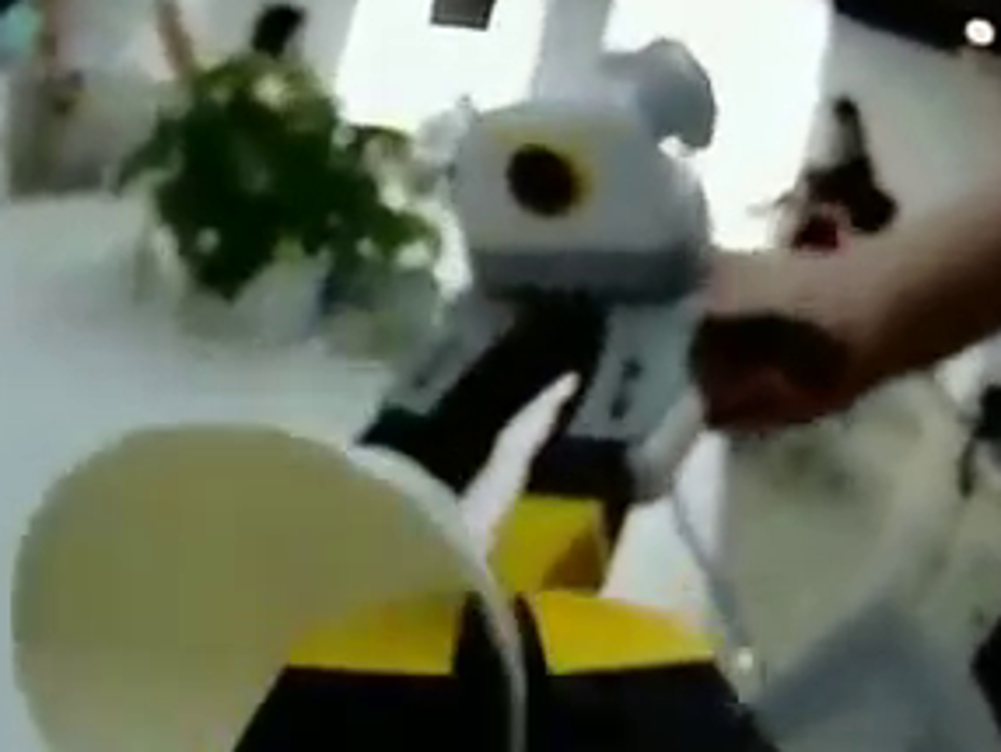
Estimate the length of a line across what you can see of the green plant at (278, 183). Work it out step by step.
Real size ≈ 33.0 cm
Edges: (203, 75), (354, 290)
Apparent size = √((354 − 203)² + (290 − 75)²) = 263 px
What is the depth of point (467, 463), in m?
0.236
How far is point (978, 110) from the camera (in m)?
4.430
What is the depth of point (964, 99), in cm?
446.0
